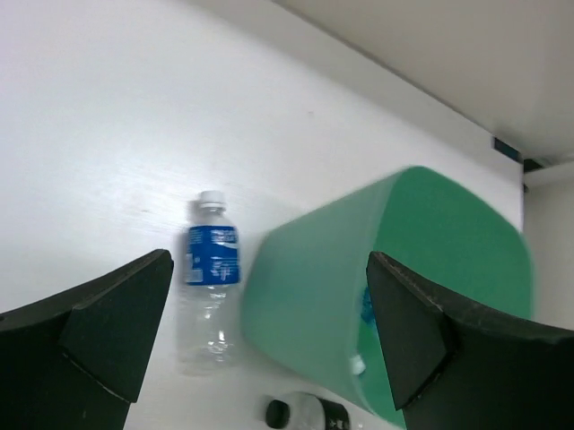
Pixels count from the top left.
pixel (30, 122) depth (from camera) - 388mm.
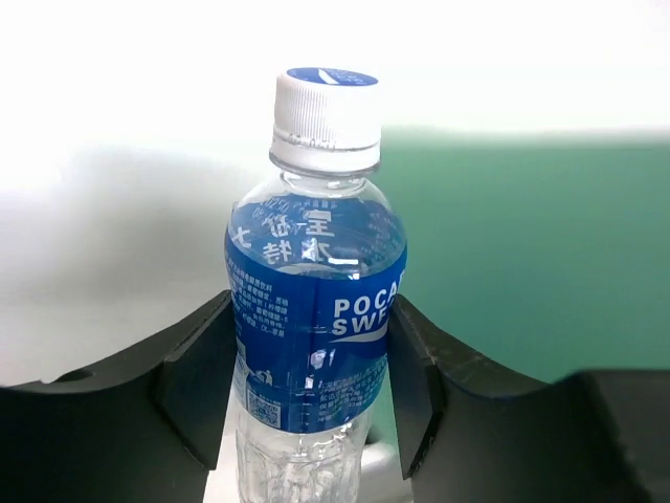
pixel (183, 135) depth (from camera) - 259mm.
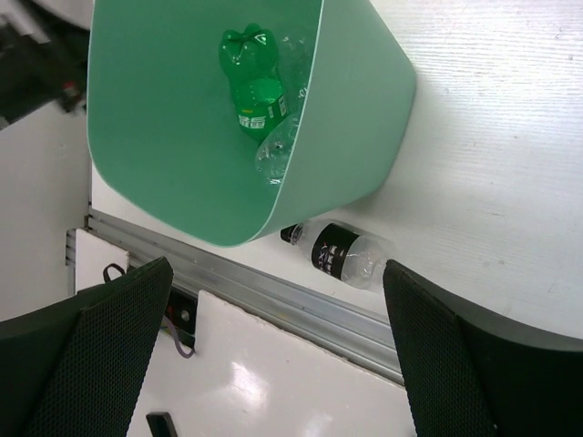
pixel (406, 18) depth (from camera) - 395mm.
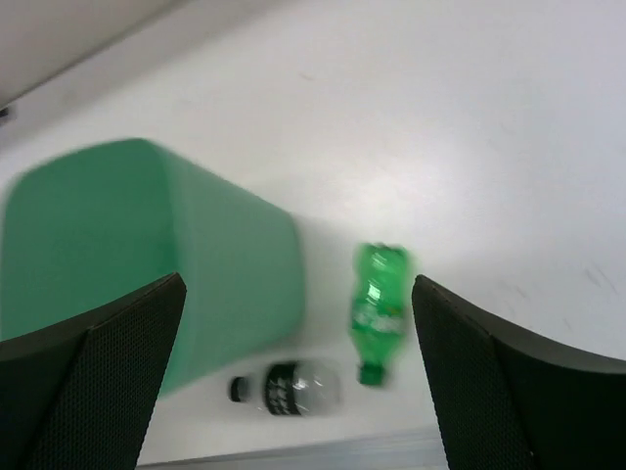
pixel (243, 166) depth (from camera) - 542mm.
